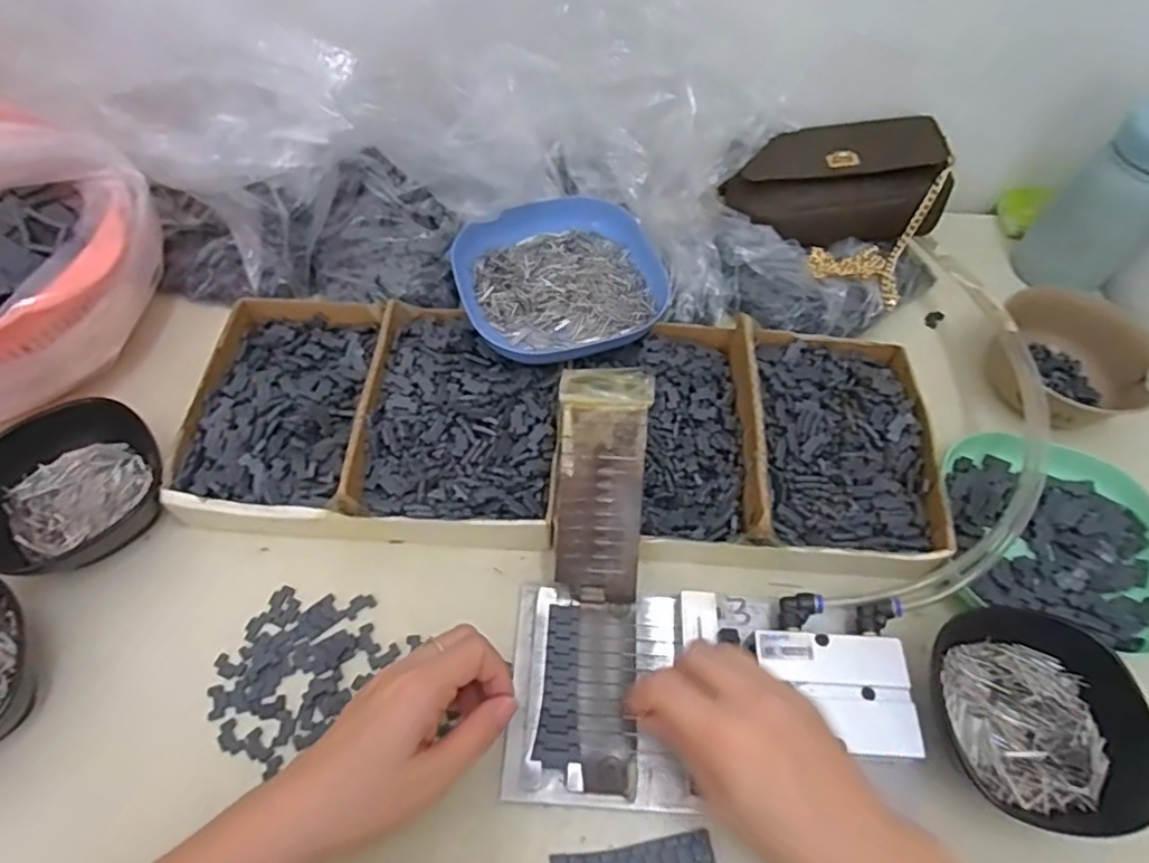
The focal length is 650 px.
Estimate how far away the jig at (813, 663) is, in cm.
36.5
